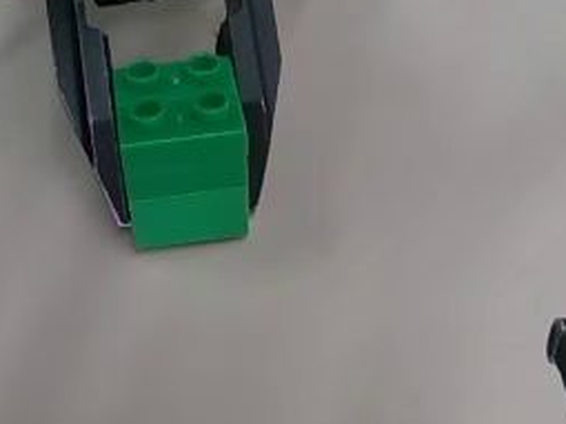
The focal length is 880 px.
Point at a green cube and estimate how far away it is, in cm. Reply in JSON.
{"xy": [185, 145], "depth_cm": 20.8}
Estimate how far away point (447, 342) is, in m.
0.21
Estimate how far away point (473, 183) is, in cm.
23.8
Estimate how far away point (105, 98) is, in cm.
22.5
